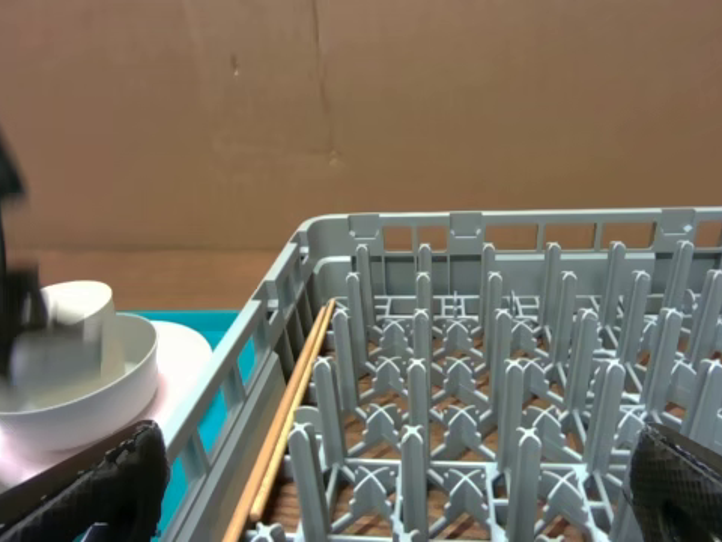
- Give the depth of the surface at (238, 149) relative to the camera. Roughly is fine.
- 607 millimetres
- The surface at (122, 166) to the surface at (238, 149), how far? Roughly is fine.
- 164 millimetres
- Please compute the straight-line distance between the surface at (688, 456) and the surface at (655, 286). Roughly is fine.
- 416 millimetres
- Estimate how far the surface at (346, 172) lies from the surface at (232, 74) in the physical scene. Roughly is fine.
- 169 millimetres
- By how much does the camera's distance to the surface at (536, 42) exceed its distance to the surface at (688, 456)? Roughly is fine.
- 416 millimetres
- Which of the surface at (655, 286) or the surface at (346, 172) is the shorter distance from the camera?
- the surface at (655, 286)
- Tell me the distance from the viewpoint to the surface at (122, 166). Roughly is fine.
- 650 millimetres
